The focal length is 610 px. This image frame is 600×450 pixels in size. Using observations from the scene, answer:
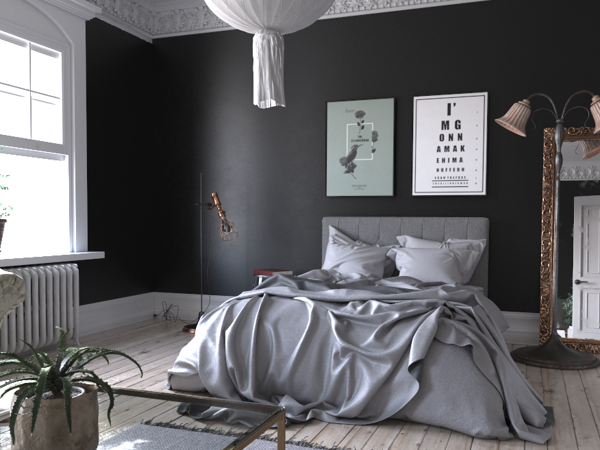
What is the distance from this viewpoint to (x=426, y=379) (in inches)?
144

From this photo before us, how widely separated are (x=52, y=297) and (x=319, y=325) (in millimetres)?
2828

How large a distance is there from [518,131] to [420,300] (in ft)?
8.11

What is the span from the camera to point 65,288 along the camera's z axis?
18.9 ft

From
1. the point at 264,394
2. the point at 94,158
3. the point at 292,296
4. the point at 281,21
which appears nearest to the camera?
the point at 281,21

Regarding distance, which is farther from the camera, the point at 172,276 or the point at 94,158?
the point at 172,276

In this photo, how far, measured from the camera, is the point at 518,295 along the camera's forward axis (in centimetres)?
621

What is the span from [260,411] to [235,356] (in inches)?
76.7

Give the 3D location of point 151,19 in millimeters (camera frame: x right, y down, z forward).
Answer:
(-1831, -2534, 7610)

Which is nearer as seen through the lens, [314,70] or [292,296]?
[292,296]

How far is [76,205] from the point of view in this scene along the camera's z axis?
625cm

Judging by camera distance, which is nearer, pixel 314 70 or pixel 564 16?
pixel 564 16

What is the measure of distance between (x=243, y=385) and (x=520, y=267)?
350cm

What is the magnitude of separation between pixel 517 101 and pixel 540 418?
3.58 meters

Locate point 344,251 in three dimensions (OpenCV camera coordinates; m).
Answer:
(0.46, 0.27, 6.19)

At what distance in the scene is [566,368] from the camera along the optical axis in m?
5.09

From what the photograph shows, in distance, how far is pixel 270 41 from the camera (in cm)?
313

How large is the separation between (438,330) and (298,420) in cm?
105

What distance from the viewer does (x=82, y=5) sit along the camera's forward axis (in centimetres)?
623

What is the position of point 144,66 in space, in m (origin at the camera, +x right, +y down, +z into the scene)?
(-1.92, -1.96, 7.60)

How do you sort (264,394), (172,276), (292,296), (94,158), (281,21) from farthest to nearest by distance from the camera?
(172,276) → (94,158) → (292,296) → (264,394) → (281,21)

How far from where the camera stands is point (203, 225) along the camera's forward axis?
7.51 metres

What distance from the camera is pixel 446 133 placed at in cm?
641
